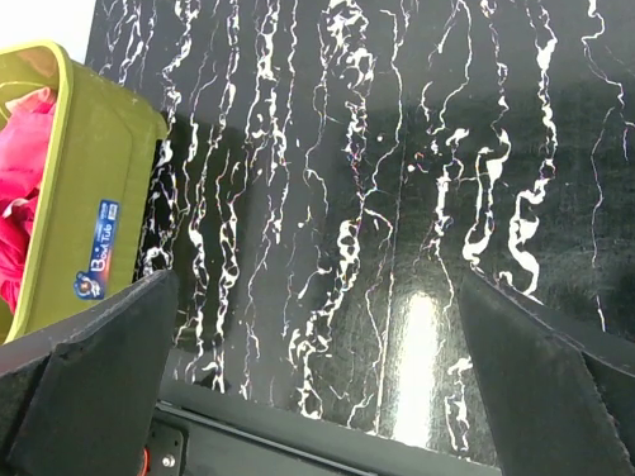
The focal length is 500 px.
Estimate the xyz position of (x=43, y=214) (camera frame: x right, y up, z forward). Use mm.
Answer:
(-286, 25, 517)

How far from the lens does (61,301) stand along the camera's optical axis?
0.550 meters

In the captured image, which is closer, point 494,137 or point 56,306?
point 494,137

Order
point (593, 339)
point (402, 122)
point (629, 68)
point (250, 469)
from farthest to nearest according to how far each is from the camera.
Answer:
point (250, 469)
point (402, 122)
point (629, 68)
point (593, 339)

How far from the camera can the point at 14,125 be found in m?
0.572

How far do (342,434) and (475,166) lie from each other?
286mm

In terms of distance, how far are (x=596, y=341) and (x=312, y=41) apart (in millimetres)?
541

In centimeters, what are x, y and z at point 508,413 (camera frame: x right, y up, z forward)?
(4.4, -4.0, 11.4)

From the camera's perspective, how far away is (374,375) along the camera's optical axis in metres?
0.476

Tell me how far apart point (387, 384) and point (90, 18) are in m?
0.773

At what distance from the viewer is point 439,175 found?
46.8cm

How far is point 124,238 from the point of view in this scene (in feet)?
2.055

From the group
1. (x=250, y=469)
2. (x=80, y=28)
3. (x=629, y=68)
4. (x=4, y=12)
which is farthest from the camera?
(x=80, y=28)

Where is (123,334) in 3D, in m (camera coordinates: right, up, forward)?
(-0.043, -0.021, 0.111)

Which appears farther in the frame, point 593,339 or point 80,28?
point 80,28

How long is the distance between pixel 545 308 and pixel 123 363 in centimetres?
9.6

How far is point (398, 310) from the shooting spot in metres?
0.472

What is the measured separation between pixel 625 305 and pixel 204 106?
0.523 meters

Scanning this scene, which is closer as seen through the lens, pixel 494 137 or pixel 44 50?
pixel 494 137

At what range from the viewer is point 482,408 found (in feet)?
1.381

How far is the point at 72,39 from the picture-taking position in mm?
830

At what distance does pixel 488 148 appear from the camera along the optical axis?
1.462 feet

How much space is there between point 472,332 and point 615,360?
5.9 centimetres
